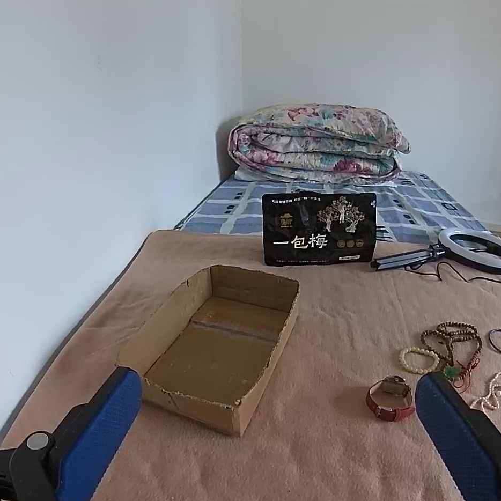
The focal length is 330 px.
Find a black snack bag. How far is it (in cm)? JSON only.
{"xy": [305, 226], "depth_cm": 66.1}
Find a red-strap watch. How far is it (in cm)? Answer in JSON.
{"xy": [395, 385], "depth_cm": 38.8}
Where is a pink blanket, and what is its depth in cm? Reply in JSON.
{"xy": [353, 494], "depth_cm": 27.8}
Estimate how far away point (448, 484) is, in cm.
27.1
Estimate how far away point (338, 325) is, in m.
0.520
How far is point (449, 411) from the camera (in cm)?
8.5
